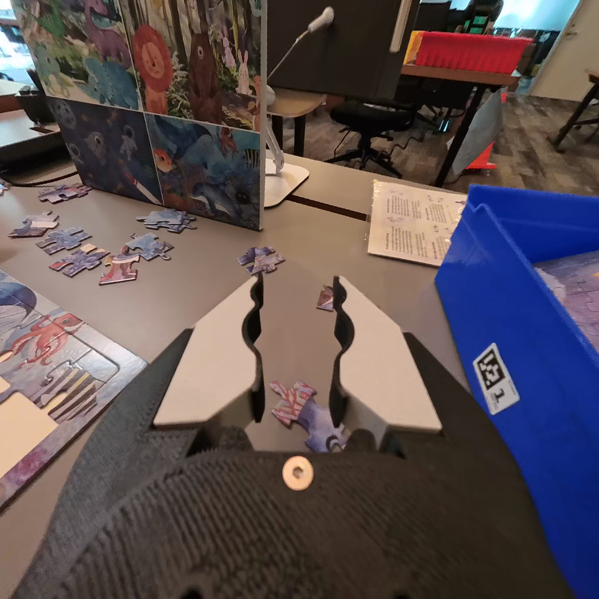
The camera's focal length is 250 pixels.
> What distance separates the point at (x=545, y=439) from the camera?
Approx. 13 centimetres.
> Tell me if the point at (x=331, y=220) is beyond 90 centimetres from the camera.
Nope.
> Q: distance between the point at (x=410, y=474) and the point at (x=331, y=220)?
Approx. 35 centimetres.
> Please identify which of the point at (x=410, y=474) and the point at (x=162, y=143) is nearest the camera.
The point at (x=410, y=474).
> Need the closer of the point at (x=189, y=245) and the point at (x=554, y=360) to the camera.
The point at (x=554, y=360).
> What's the camera's distance to the point at (x=213, y=117)?
Approx. 27 centimetres.
